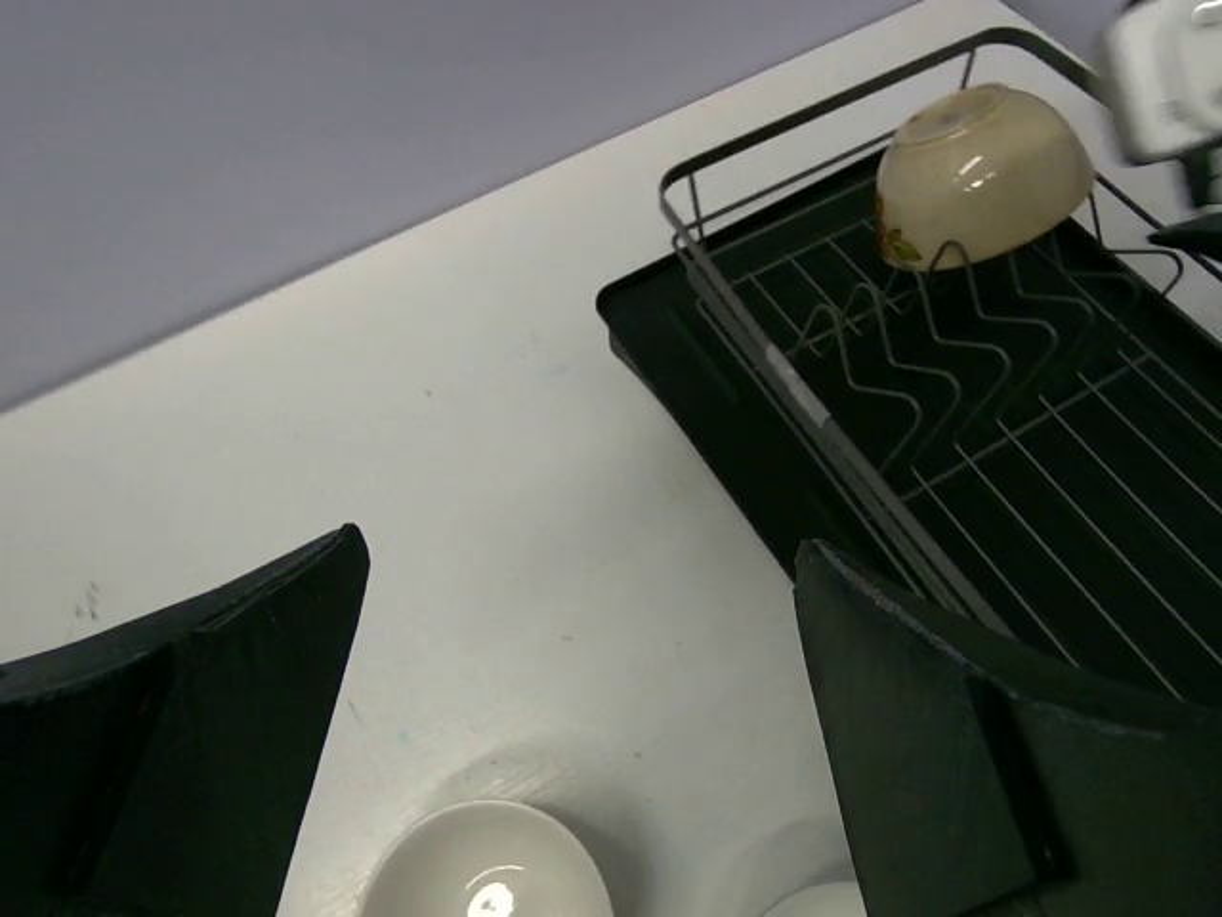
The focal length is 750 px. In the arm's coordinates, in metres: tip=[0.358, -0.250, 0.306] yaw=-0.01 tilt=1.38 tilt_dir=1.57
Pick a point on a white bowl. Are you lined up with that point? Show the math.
White bowl: at (489, 858)
Where the gripper would land, going straight down: (620, 752)
Gap right in the picture ≈ -0.066 m
Gap up in the picture ≈ -0.053 m
Picture right, in the arm's axes = (cos(yaw), sin(yaw)) = (cos(-0.01), sin(-0.01)) = (1.000, -0.010)
Picture up, in the arm's axes = (-sin(yaw), cos(yaw)) = (0.010, 1.000)
Move = gap right * picture right + gap up * picture up = -0.066 * (1.000, -0.010) + (-0.053) * (0.010, 1.000) = (-0.067, -0.052) m
Goal = tip + move = (0.358, -0.250) + (-0.067, -0.052) = (0.291, -0.302) m
Length of the move = sqrt((-0.067)^2 + (-0.052)^2) = 0.085 m
Lined up (within 0.02 m)? 0.085 >= 0.02, so no
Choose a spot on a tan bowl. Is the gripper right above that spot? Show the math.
Tan bowl: at (986, 167)
Where the gripper would land, going straight down: (620, 752)
Gap right in the picture ≈ 0.191 m
Gap up in the picture ≈ 0.265 m
Picture right, in the arm's axes = (cos(yaw), sin(yaw)) = (cos(-0.01), sin(-0.01)) = (1.000, -0.010)
Picture up, in the arm's axes = (-sin(yaw), cos(yaw)) = (0.010, 1.000)
Move = gap right * picture right + gap up * picture up = 0.191 * (1.000, -0.010) + 0.265 * (0.010, 1.000) = (0.194, 0.263) m
Goal = tip + move = (0.358, -0.250) + (0.194, 0.263) = (0.552, 0.013) m
Length of the move = sqrt(0.194^2 + 0.263^2) = 0.327 m
Lined up (within 0.02 m)? 0.327 >= 0.02, so no
